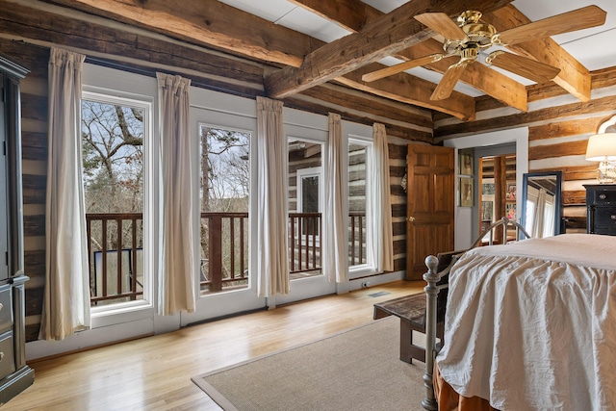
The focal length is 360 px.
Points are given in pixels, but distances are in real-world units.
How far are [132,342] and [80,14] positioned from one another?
8.87ft

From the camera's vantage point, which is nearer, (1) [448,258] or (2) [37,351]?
(1) [448,258]

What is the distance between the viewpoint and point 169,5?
8.39 feet

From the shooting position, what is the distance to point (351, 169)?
6.19 m

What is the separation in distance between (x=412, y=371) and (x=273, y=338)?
121 centimetres

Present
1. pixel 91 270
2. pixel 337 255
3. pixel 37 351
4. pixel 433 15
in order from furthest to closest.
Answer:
pixel 337 255 → pixel 91 270 → pixel 37 351 → pixel 433 15

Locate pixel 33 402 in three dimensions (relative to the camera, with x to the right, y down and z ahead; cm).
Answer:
(-164, 118, 212)

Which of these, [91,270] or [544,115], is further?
[544,115]

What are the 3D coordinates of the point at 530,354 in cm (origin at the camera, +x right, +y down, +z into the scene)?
(92, 62, 146)

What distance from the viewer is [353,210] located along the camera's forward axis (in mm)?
6207

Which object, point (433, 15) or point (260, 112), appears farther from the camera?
point (260, 112)

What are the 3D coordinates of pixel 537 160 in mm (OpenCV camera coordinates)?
(3128, -616, 4840)

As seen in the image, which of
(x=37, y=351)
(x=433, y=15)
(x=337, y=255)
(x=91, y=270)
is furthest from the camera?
(x=337, y=255)

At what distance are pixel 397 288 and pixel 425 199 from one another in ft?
4.82

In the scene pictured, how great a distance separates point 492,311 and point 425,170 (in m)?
4.15

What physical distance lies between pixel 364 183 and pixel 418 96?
1.78 m

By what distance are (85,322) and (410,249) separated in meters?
4.25

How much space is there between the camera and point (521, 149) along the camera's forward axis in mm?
4969

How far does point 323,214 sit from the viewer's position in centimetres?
454

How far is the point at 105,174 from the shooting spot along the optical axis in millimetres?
3602

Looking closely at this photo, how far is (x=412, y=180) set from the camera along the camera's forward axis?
539 centimetres

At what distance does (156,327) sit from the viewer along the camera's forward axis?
321cm

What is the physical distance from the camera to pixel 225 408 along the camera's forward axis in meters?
2.04
